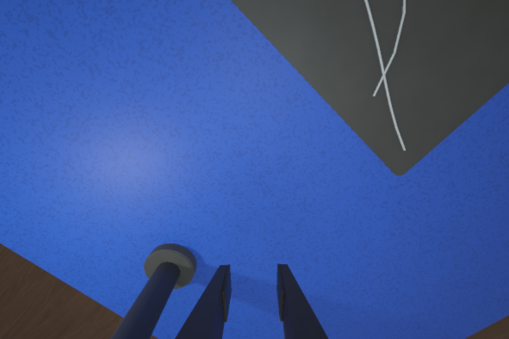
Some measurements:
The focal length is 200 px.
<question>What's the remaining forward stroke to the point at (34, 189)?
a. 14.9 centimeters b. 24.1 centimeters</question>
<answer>b.</answer>
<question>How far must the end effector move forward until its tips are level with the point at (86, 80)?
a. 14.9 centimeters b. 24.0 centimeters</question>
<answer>b.</answer>
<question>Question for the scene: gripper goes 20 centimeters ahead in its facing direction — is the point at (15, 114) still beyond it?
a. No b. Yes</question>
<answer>b.</answer>
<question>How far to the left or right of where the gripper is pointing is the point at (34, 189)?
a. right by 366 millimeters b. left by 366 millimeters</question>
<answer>b.</answer>
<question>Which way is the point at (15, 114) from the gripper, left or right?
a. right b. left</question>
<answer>b.</answer>
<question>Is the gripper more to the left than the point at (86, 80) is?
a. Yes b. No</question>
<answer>b.</answer>
